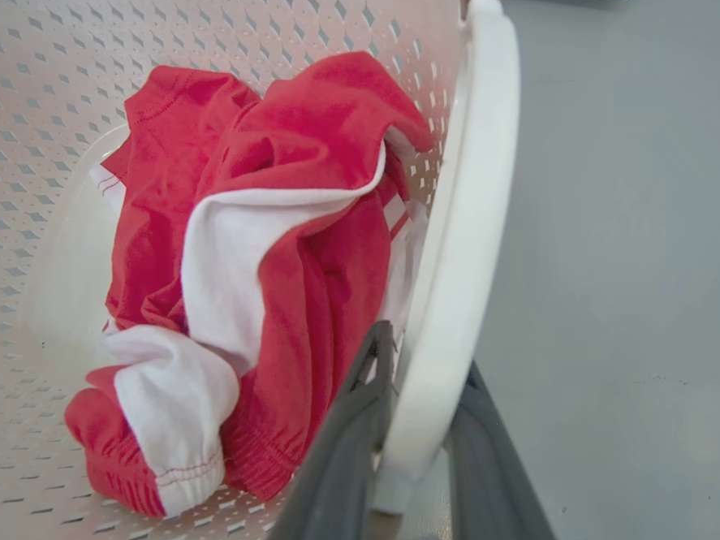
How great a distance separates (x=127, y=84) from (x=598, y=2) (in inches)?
11.86

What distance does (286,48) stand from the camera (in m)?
0.20

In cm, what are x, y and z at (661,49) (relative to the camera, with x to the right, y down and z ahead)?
(20.2, -14.9, 25.2)

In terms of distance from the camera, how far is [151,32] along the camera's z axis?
225 mm

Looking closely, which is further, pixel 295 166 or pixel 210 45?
pixel 210 45

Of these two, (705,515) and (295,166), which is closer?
(295,166)

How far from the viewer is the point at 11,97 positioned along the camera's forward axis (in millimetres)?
236

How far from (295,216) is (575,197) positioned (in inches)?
7.78

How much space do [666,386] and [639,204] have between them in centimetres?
11.2

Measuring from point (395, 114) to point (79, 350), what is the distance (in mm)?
231

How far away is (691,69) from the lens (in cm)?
24.9

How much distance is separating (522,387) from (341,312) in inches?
5.15

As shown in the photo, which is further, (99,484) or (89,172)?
(89,172)

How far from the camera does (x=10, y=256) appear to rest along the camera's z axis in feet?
0.82

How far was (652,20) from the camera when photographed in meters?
0.25

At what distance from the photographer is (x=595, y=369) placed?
21.4cm

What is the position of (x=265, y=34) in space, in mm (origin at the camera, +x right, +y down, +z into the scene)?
(-45, -112, 203)

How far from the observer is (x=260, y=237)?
0.418 feet

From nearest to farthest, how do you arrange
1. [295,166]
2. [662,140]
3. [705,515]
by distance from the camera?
[295,166] < [705,515] < [662,140]

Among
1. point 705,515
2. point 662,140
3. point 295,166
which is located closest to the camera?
point 295,166

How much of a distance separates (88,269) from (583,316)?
0.31 m

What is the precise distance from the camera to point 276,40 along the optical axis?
0.664 feet

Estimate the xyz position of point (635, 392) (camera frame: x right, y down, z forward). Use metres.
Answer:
(0.155, 0.069, 0.207)
